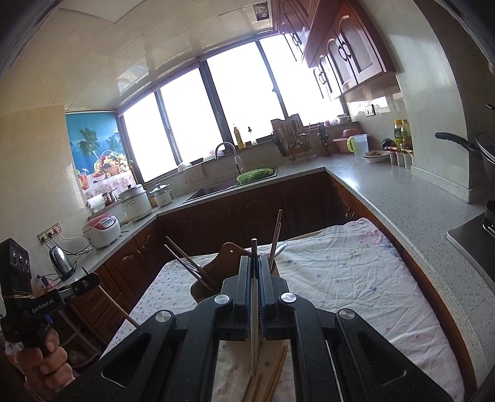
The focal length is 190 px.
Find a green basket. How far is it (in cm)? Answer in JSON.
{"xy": [255, 175], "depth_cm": 145.9}
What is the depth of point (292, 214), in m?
1.427
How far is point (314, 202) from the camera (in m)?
1.363
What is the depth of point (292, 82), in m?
1.677
